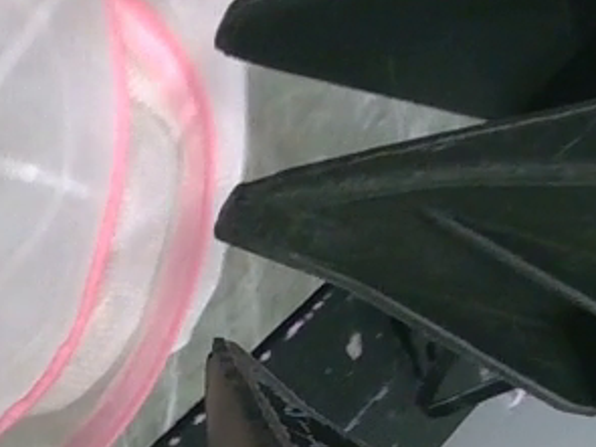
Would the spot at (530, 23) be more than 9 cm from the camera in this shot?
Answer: Yes
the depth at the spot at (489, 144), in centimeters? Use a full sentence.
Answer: The range from the camera to the spot at (489, 144) is 14.8 cm.
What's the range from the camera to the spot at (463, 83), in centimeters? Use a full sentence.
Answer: Along the camera's viewing axis, the spot at (463, 83) is 21.1 cm out.
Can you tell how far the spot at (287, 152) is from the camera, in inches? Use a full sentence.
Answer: In camera coordinates, the spot at (287, 152) has a depth of 14.2 in.
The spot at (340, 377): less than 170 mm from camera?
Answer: No
